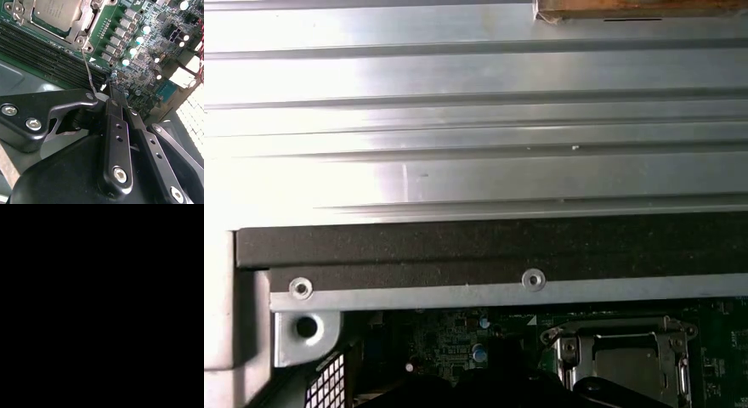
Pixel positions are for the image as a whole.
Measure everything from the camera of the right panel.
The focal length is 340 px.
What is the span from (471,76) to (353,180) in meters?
0.12

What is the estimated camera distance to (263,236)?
71mm

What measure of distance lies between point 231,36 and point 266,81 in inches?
1.66

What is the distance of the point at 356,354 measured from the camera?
19.4 cm

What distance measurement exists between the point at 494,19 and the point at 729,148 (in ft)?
0.67

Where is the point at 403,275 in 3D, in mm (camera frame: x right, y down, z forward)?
(-16, 14, 72)

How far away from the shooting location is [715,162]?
254mm

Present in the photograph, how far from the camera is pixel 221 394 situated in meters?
0.07

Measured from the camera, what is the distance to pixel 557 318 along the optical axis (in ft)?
0.72

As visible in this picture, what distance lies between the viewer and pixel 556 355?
0.22 m

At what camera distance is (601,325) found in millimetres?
217

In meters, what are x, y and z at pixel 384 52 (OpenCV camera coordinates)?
(-0.069, -0.118, 0.253)

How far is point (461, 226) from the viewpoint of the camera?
0.238ft

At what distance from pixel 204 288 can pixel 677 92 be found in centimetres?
29.9

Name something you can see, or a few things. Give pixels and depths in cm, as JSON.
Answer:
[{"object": "open PC case", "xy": [458, 247], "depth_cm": 7.2}]
